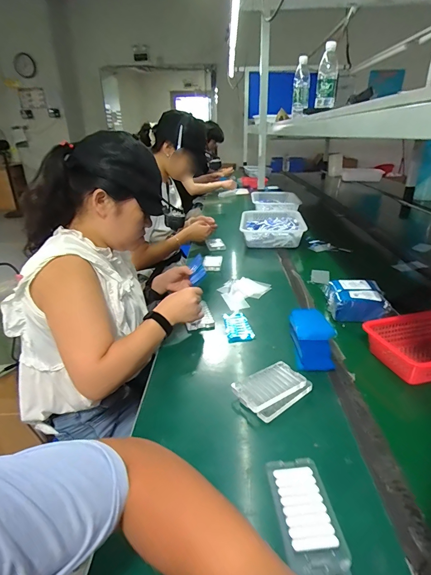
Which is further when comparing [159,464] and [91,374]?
[91,374]

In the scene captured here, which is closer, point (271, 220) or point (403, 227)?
point (271, 220)

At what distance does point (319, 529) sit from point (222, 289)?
2.244 ft

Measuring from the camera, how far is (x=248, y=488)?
42.9cm

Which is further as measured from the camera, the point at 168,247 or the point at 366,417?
the point at 168,247

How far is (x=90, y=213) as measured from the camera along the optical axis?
701 millimetres

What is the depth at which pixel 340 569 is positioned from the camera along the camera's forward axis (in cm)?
34.2

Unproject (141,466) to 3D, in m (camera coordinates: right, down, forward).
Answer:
(-0.071, 0.171, 0.312)

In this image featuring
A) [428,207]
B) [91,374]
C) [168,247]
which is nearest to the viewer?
[91,374]

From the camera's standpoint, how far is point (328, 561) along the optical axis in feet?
1.14

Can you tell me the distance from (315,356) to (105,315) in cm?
46.8

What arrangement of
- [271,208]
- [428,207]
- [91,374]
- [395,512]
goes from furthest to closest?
[428,207]
[271,208]
[91,374]
[395,512]

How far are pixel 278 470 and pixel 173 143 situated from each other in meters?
1.11

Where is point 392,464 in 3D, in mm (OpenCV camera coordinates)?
(247, 247, 456)

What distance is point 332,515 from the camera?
39.2cm

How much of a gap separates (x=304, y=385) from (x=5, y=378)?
817 mm

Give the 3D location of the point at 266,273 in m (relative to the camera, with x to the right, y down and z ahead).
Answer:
(0.219, -0.059, 1.395)

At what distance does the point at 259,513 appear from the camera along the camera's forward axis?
40.1cm

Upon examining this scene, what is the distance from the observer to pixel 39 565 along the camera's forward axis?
0.751ft

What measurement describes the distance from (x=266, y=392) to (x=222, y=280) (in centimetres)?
53.9

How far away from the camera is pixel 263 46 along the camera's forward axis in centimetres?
178.7

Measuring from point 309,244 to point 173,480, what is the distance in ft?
3.94

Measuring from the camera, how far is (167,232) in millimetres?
1328
